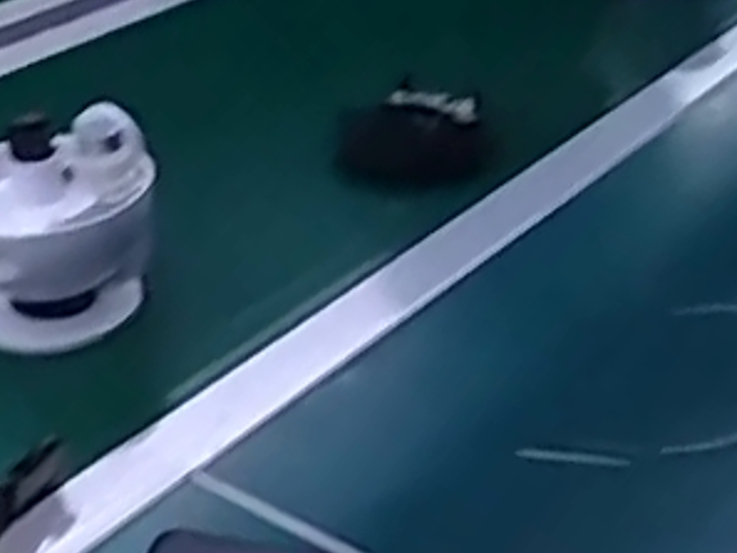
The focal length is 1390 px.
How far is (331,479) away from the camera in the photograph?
69.7 cm

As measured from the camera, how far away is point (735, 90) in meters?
1.09

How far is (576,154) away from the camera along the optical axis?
970 millimetres

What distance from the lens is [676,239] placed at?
2.827 feet

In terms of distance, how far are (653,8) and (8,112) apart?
2.317ft

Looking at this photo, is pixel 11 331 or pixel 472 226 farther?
pixel 472 226

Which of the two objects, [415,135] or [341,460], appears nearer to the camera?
[341,460]

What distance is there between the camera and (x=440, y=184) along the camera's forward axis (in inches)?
35.49

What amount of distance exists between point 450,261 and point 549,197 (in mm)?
82

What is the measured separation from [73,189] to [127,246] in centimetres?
4.2

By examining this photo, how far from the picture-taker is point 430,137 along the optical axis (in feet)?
2.95

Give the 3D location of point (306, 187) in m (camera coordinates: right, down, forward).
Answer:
(-0.041, -0.059, 0.919)

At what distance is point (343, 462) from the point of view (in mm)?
698

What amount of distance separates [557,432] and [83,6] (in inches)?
35.35

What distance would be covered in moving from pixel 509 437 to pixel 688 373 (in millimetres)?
119

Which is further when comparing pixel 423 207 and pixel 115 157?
pixel 423 207

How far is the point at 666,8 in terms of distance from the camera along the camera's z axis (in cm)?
128.4

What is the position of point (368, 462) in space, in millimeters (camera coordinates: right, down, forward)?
(0, 94, 702)

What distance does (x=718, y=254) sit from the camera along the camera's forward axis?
85.8 cm

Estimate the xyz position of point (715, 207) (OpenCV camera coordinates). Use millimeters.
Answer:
(218, -43, 886)

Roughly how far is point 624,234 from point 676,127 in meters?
0.11
